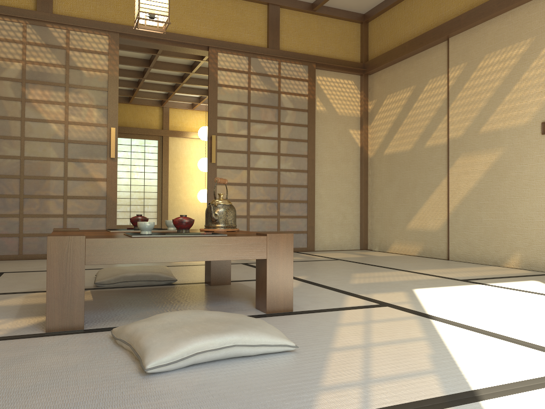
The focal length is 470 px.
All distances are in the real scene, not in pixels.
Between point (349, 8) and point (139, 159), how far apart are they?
6427mm

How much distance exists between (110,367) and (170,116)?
1015cm

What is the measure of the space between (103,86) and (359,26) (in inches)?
130

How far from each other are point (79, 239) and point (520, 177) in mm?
3607

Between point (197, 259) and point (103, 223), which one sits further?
point (103, 223)

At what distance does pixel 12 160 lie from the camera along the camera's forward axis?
4.38 m

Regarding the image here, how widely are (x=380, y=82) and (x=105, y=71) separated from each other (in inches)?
127

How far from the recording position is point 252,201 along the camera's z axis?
531cm

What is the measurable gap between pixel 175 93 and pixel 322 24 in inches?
183

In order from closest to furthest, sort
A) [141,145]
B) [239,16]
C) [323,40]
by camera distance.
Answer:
[239,16], [323,40], [141,145]

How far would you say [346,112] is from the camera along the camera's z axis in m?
5.96

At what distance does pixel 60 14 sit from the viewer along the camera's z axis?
4.65 meters

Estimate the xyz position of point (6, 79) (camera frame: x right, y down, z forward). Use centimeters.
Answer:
(-246, -116, 436)

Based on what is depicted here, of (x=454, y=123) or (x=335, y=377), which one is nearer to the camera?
(x=335, y=377)

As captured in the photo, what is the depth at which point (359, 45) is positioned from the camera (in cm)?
606

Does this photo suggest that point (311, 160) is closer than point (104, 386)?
No

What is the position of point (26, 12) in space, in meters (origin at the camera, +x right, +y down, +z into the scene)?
(-2.33, -1.82, 4.47)

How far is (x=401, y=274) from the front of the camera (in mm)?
3464

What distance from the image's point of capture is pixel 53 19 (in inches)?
180

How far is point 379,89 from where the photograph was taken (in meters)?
5.86

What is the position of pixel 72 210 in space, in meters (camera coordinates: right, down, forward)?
(-1.94, 0.05, 4.57)

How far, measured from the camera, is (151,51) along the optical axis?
728 cm

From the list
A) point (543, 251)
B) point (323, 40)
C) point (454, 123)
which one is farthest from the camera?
point (323, 40)
